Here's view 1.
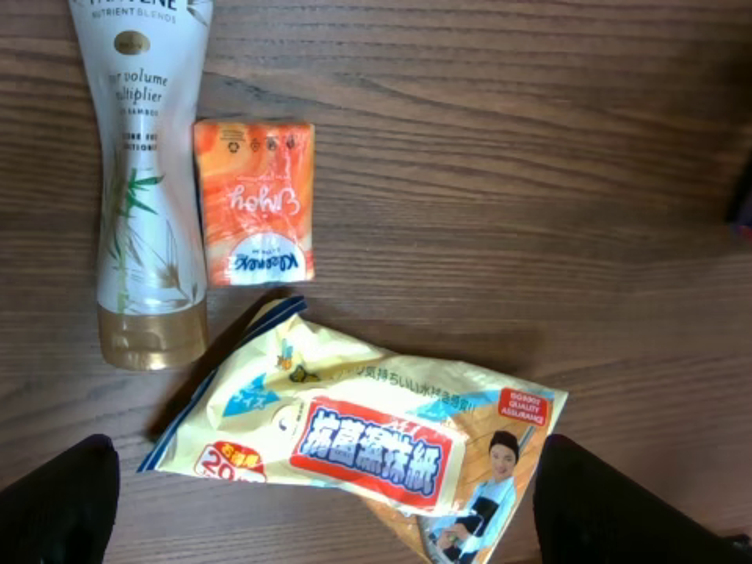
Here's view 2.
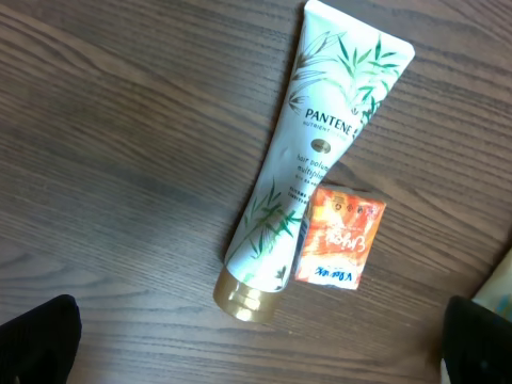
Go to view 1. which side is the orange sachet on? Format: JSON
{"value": "left"}
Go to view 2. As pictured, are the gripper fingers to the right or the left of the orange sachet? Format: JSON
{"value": "left"}
